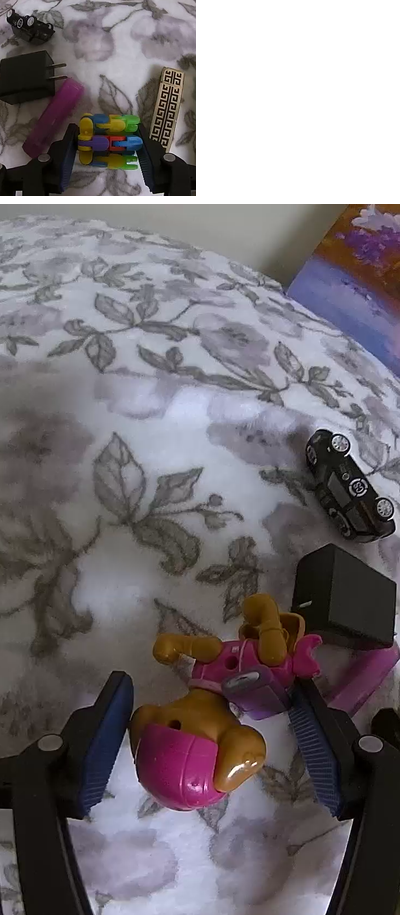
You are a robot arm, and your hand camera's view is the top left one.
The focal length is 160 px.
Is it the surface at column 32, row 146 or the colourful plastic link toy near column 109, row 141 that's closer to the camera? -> The colourful plastic link toy near column 109, row 141.
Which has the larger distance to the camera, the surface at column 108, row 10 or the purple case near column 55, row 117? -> The surface at column 108, row 10.
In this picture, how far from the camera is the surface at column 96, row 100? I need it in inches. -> 5.6 inches.
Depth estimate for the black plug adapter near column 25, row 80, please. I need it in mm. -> 127 millimeters.
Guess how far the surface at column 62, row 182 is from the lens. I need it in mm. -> 71 millimeters.
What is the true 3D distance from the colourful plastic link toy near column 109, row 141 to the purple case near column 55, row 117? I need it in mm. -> 58 millimeters.
